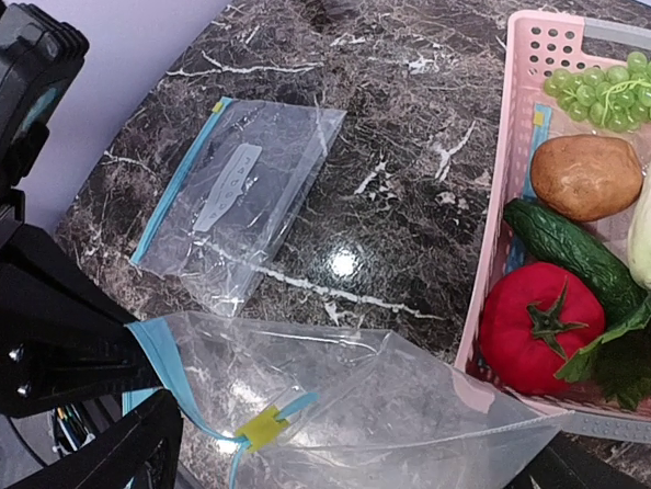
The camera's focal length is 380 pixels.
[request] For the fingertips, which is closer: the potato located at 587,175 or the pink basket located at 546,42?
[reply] the potato
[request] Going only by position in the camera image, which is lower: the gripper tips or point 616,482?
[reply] point 616,482
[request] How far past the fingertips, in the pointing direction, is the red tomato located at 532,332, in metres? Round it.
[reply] ~0.07m
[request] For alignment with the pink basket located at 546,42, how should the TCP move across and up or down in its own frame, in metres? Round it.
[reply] right: 0.18m, then up: 0.12m
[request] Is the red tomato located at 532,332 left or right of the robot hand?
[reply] right
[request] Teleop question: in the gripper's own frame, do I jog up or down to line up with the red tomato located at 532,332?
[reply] down
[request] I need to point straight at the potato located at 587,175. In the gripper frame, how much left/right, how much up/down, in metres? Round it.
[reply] right: 0.17m, then up: 0.03m
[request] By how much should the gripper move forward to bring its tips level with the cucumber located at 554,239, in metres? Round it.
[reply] ~0.14m
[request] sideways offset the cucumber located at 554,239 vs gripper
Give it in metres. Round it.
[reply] right: 0.15m
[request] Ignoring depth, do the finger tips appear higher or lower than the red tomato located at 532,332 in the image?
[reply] lower
